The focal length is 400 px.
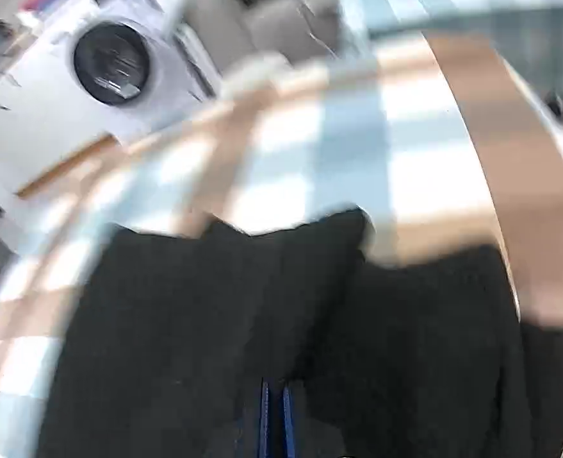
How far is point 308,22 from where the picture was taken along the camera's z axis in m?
1.361

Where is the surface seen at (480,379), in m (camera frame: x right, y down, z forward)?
(0.076, 0.054, 0.127)

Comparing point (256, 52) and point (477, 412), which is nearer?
point (477, 412)

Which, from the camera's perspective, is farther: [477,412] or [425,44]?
[425,44]

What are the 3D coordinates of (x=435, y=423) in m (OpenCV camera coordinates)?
(0.057, 0.068, 0.122)

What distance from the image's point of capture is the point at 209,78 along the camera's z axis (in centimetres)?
169.6

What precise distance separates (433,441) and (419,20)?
0.881 metres

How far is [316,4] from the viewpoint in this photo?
129.0cm

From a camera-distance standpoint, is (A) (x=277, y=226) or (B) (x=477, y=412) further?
(A) (x=277, y=226)

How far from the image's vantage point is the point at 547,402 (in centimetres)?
12.1

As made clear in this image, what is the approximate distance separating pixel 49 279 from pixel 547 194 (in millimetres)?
464

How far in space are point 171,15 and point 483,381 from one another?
1660 millimetres

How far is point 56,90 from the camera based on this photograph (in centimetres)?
191.7

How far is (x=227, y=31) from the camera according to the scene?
57.40 inches

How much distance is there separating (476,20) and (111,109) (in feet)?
6.215

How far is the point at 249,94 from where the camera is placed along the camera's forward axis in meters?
0.479

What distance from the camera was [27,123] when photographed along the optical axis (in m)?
2.092

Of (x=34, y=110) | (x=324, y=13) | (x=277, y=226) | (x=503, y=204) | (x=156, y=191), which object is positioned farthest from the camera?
(x=34, y=110)

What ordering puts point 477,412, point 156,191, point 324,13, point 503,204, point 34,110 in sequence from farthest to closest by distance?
point 34,110 → point 324,13 → point 156,191 → point 503,204 → point 477,412

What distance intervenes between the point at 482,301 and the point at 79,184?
0.544 metres

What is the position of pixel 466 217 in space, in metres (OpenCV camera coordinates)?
(0.113, -0.010, 0.222)

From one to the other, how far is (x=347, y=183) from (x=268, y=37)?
137.6cm

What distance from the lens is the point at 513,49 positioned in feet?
2.452
